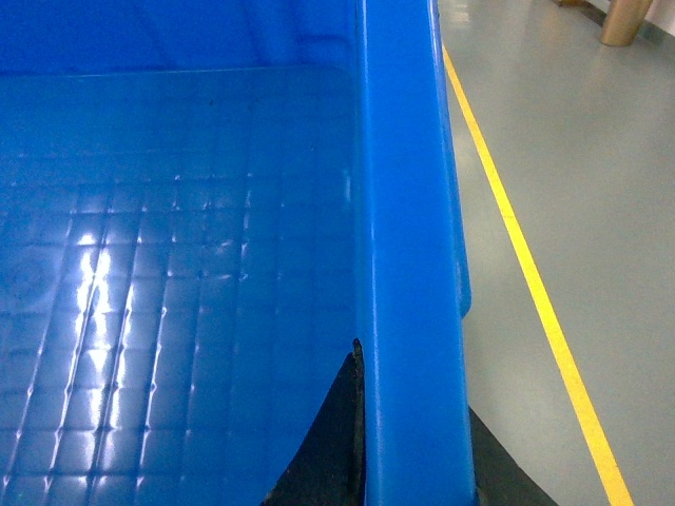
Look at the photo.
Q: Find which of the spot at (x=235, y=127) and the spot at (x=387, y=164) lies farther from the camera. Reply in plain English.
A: The spot at (x=235, y=127), it's more distant.
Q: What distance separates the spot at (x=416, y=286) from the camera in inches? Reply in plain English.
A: 2.8 inches from the camera.
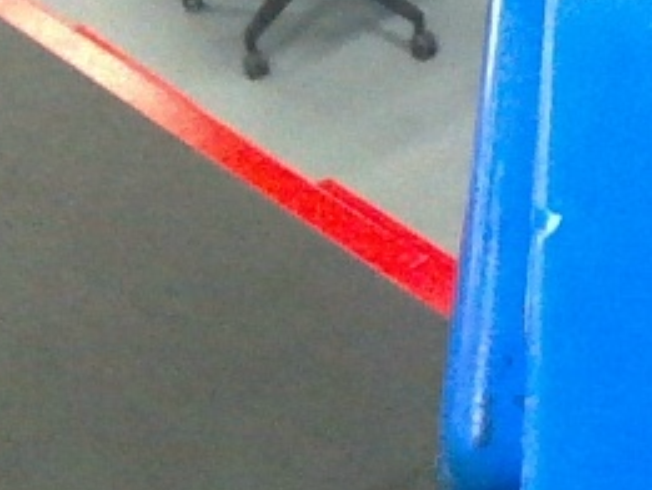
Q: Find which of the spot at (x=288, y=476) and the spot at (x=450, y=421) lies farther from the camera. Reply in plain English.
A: The spot at (x=288, y=476), it's more distant.
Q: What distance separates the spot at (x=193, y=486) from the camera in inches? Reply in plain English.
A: 17.7 inches from the camera.
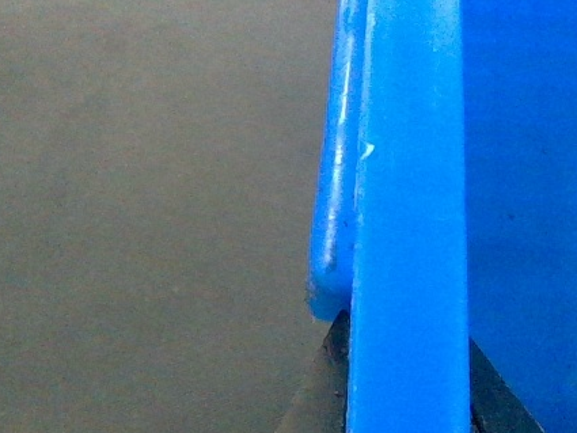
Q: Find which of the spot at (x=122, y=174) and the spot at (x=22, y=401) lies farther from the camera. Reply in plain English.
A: The spot at (x=122, y=174), it's more distant.
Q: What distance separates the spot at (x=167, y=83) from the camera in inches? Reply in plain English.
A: 27.0 inches from the camera.
